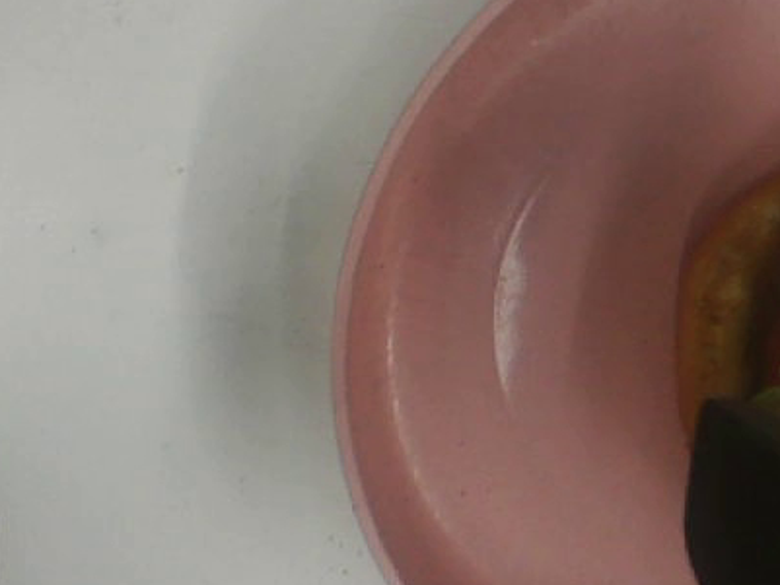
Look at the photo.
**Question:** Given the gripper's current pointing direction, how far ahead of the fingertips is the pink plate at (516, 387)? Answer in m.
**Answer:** About 0.110 meters.

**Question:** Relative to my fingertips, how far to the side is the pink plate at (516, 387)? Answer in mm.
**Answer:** 51 millimeters to the right.

